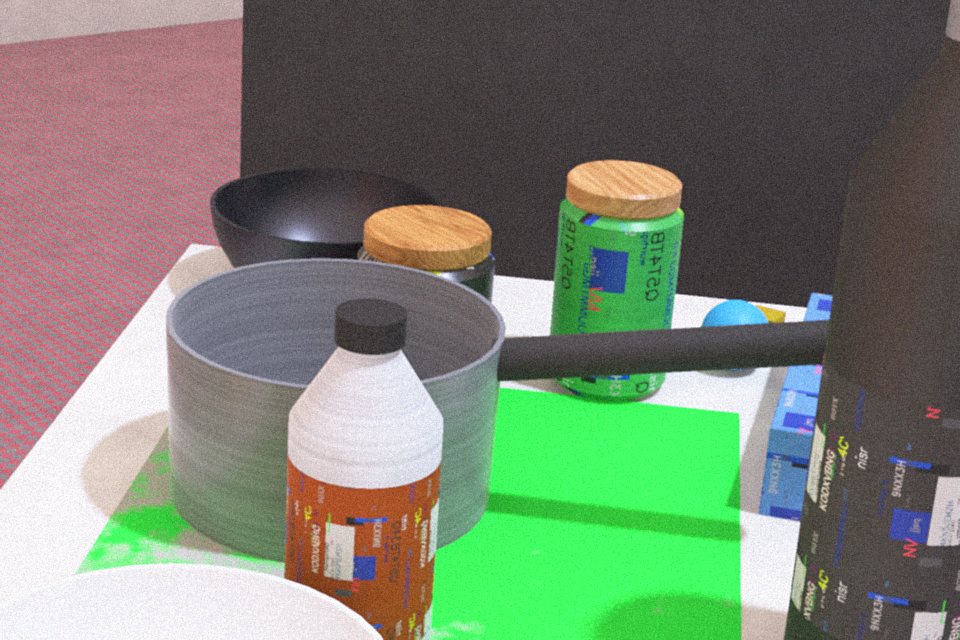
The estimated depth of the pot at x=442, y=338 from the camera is 104.4 cm.
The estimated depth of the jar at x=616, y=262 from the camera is 109.4 cm.
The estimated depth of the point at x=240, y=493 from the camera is 92.9 cm.
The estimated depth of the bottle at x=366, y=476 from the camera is 80.2 cm.
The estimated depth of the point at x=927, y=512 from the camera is 79.2 cm.
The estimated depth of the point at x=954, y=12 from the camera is 75.3 cm.
